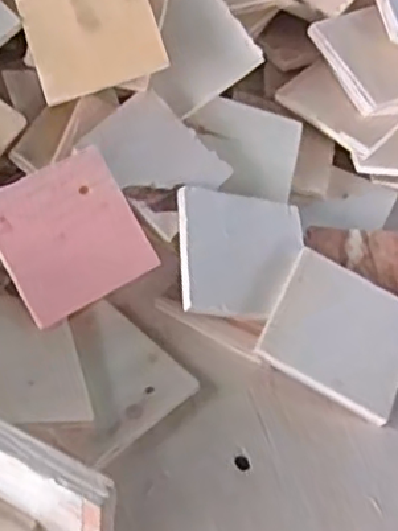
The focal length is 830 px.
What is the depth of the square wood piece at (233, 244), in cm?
57.8
